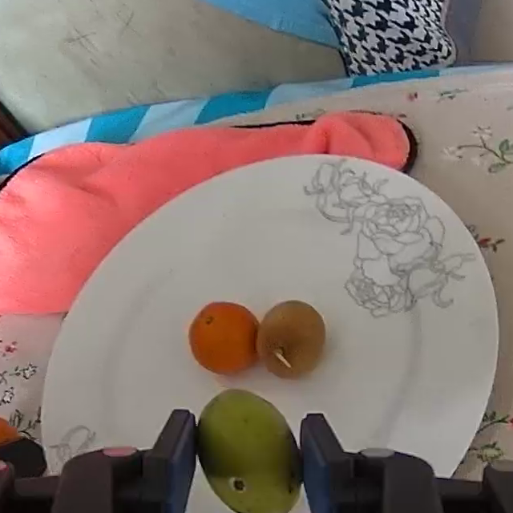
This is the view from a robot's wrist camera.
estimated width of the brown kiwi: 0.026 metres
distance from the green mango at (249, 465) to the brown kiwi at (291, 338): 0.098 metres
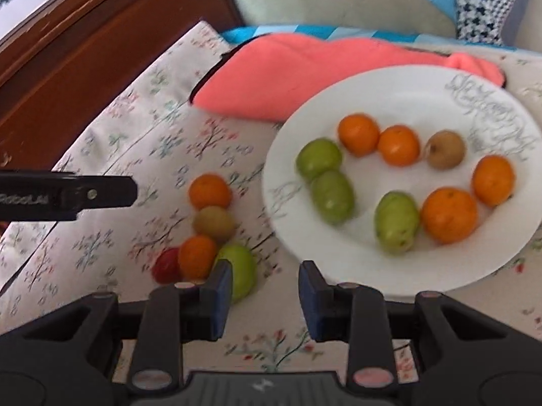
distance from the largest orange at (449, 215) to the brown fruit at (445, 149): 0.052 metres
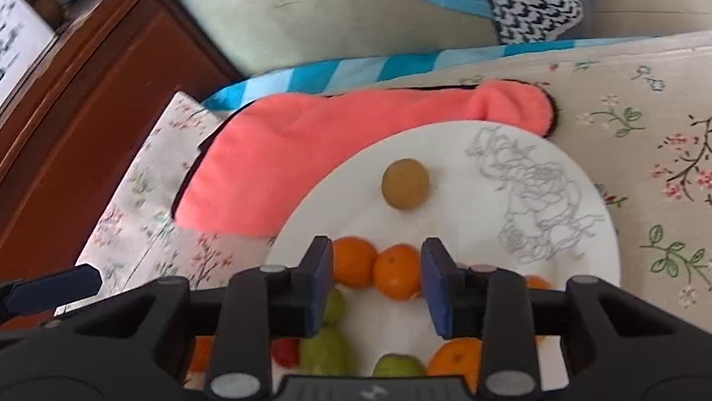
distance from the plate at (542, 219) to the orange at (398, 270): 0.078 metres
